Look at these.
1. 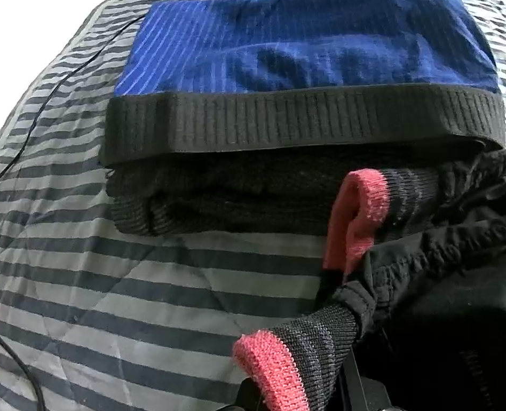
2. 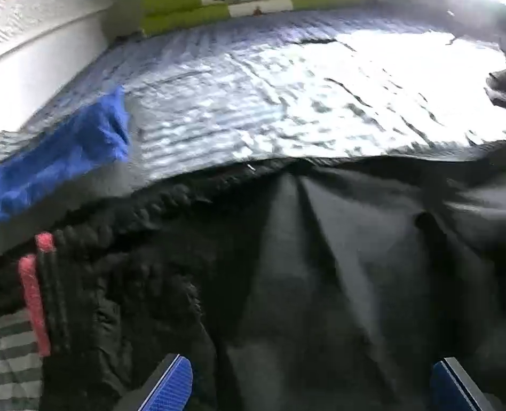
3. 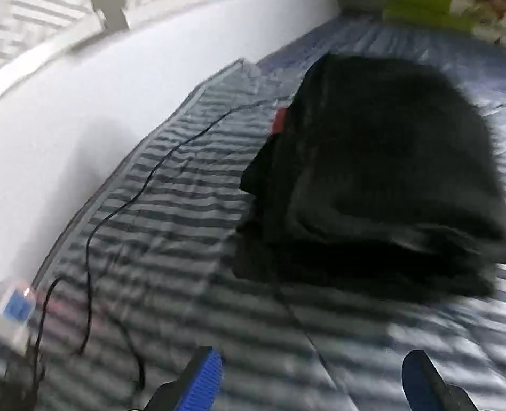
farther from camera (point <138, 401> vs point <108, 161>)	point <108, 161>
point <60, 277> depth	37.3 cm
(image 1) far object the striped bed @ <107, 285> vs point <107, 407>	the striped bed @ <107, 285>
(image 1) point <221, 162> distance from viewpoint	14.8 cm
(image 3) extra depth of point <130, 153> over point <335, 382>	31.8 cm
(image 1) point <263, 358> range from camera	7.3 cm
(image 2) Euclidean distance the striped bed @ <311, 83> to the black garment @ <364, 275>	33.2 cm
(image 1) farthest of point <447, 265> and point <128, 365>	point <128, 365>
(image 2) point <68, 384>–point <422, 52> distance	69.7 cm
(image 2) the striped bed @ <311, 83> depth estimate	43.4 cm
